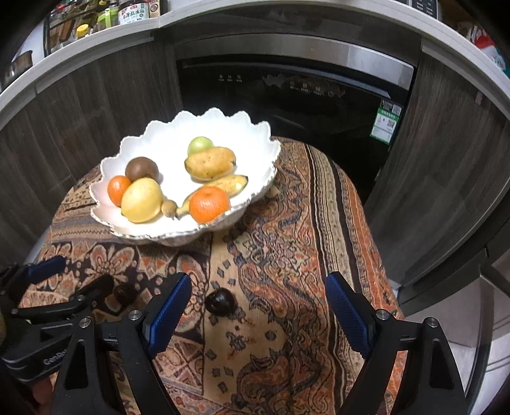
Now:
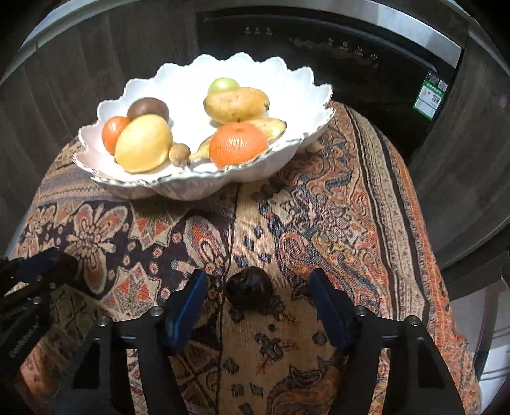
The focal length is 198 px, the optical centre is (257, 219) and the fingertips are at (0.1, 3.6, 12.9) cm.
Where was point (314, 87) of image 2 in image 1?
[269, 142]
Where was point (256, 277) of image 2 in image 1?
[223, 294]
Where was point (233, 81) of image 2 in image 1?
[207, 140]
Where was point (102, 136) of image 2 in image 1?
[108, 192]
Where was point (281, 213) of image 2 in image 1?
[243, 250]
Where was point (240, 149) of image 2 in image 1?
[209, 210]
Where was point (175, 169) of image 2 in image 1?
[167, 219]
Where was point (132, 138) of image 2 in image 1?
[134, 199]
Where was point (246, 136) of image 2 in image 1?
[213, 199]
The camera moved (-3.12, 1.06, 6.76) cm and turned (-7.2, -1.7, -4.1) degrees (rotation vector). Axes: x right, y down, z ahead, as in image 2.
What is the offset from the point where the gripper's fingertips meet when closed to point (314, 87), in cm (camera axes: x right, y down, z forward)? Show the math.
Match in image 1: (269, 142)
Lens distortion: too large to triangulate
Depth ≈ 17.9 cm
Right of the camera ≈ 6.4 cm
Down from the camera ≈ -14.9 cm
Offset = (right, down, depth) - fingertips = (6.4, -14.9, 17.9) - (0.1, 3.6, 12.9) = (6.3, -18.5, 5.0) cm
Between the fingers? no
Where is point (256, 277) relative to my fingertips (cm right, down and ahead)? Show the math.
Match in image 1: (223, 294)
Lens distortion: too large to triangulate
Depth ≈ 11.5 cm
Right of the camera = (x - centre x) × depth / focal length = (256 - 257) × 11.5 / 198 = -0.1 cm
Down from the camera = (y - centre y) × depth / focal length = (277 - 219) × 11.5 / 198 = 3.4 cm
Offset = (right, down, depth) - fingertips = (-0.1, 3.4, 11.5) - (0.1, 3.6, 12.9) = (-0.2, -0.2, -1.4) cm
Between the fingers? yes
